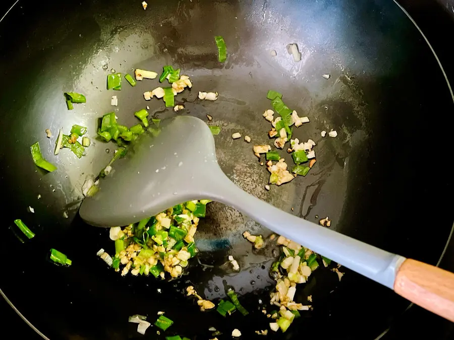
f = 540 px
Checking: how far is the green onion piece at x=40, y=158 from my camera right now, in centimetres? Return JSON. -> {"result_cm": 35.4}
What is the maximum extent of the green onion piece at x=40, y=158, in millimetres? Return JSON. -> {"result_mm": 22}
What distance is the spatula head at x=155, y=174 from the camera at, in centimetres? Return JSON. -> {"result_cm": 35.0}
